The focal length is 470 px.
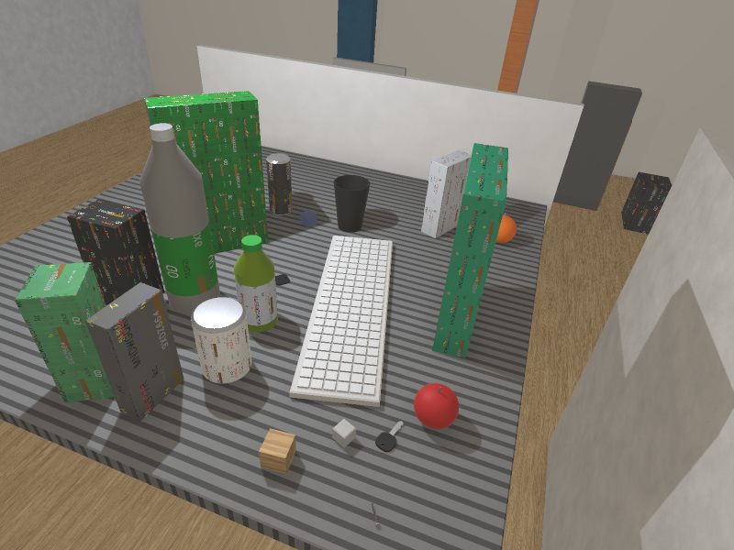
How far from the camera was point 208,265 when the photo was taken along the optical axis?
0.788m

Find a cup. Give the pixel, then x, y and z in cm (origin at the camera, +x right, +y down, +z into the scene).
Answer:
(350, 202), at (-3.4, -15.5, 101.1)

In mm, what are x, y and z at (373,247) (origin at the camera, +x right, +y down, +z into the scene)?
(14, -56, 990)

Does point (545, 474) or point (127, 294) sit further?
point (545, 474)

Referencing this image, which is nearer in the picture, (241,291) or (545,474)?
(241,291)

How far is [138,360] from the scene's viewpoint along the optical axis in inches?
23.62

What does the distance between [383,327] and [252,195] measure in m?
0.377

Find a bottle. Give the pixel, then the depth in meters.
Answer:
(256,285), 0.734 meters

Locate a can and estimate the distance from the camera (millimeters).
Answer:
(222, 339), 645 millimeters

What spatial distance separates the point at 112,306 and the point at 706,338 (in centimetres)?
87.1

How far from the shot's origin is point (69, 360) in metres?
0.614

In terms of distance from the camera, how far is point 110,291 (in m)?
0.797

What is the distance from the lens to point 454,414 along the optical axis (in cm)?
63.4

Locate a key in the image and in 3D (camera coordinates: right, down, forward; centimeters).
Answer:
(388,438), at (2.9, 22.0, 63.8)

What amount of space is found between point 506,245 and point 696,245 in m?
0.353

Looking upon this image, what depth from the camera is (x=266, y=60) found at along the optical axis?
128.9cm

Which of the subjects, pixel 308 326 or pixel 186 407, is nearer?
pixel 186 407

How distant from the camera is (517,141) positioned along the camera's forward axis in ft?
3.854

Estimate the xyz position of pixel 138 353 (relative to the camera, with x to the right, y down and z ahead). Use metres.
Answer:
(-0.287, 0.099, 0.596)

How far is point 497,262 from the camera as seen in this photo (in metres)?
1.004

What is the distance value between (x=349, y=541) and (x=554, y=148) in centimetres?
99.0
